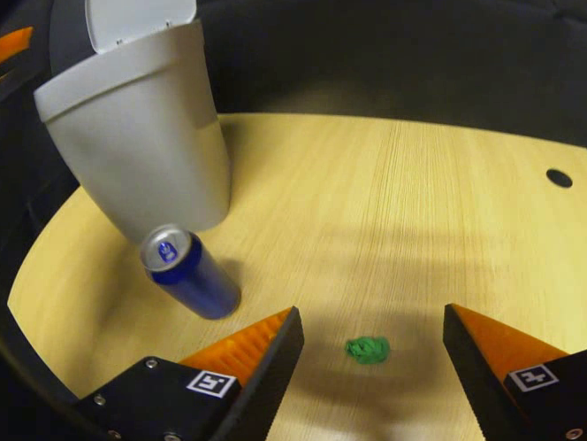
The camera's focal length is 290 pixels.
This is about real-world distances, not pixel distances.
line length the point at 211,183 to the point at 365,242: 19 cm
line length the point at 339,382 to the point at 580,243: 35 cm
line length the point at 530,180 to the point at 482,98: 19 cm
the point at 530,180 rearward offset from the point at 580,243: 10 cm
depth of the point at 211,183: 33 cm
